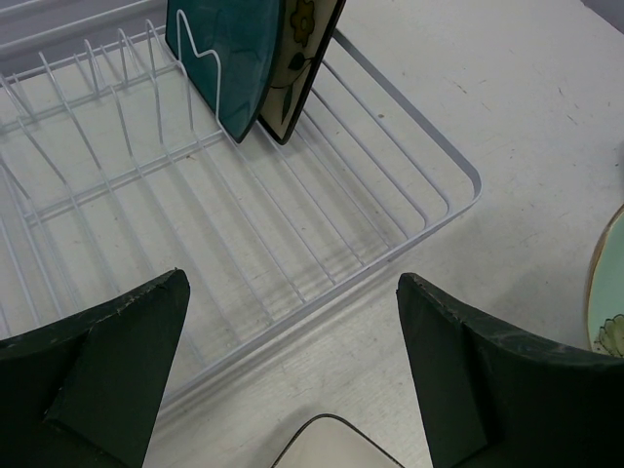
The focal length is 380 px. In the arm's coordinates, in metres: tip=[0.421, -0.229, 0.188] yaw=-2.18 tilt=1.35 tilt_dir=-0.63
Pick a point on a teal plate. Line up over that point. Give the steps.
Teal plate: pixel (241, 29)
Going straight down, the gripper lands at: (275, 355)
Error right in the picture ≈ -0.040 m
Error up in the picture ≈ 0.225 m
Picture right, in the arm's axes = (cos(yaw), sin(yaw)) = (cos(-2.18), sin(-2.18)) = (-0.572, -0.820)
Picture up, in the arm's axes = (-sin(yaw), cos(yaw)) = (0.820, -0.572)
Move = error right × picture right + error up × picture up = -0.040 × (-0.572, -0.820) + 0.225 × (0.820, -0.572) = (0.207, -0.096) m
Goal = tip + move = (0.421, -0.229) + (0.207, -0.096) = (0.628, -0.325) m
Distance to move = √(0.207² + (-0.096)²) = 0.228 m
Already lined up (within 0.02 m)? 0.228 ≥ 0.02, so no
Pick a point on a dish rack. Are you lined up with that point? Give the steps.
Dish rack: pixel (127, 185)
Going straight down, the gripper lands at: (275, 355)
Error right in the picture ≈ -0.143 m
Error up in the picture ≈ 0.147 m
Picture right, in the arm's axes = (cos(yaw), sin(yaw)) = (cos(-2.18), sin(-2.18)) = (-0.572, -0.820)
Picture up, in the arm's axes = (-sin(yaw), cos(yaw)) = (0.820, -0.572)
Move = error right × picture right + error up × picture up = -0.143 × (-0.572, -0.820) + 0.147 × (0.820, -0.572) = (0.202, 0.033) m
Goal = tip + move = (0.421, -0.229) + (0.202, 0.033) = (0.623, -0.196) m
Distance to move = √(0.202² + 0.033²) = 0.205 m
Lined up (within 0.02 m)? 0.205 ≥ 0.02, so no
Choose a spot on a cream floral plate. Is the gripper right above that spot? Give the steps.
Cream floral plate: pixel (605, 285)
Going straight down, the gripper lands at: (275, 355)
Error right in the picture ≈ 0.196 m
Error up in the picture ≈ 0.026 m
Picture right, in the arm's axes = (cos(yaw), sin(yaw)) = (cos(-2.18), sin(-2.18)) = (-0.572, -0.820)
Picture up, in the arm's axes = (-sin(yaw), cos(yaw)) = (0.820, -0.572)
Move = error right × picture right + error up × picture up = 0.196 × (-0.572, -0.820) + 0.026 × (0.820, -0.572) = (-0.091, -0.176) m
Goal = tip + move = (0.421, -0.229) + (-0.091, -0.176) = (0.330, -0.405) m
Distance to move = √((-0.091)² + (-0.176)²) = 0.198 m
Lined up (within 0.02 m)? 0.198 ≥ 0.02, so no
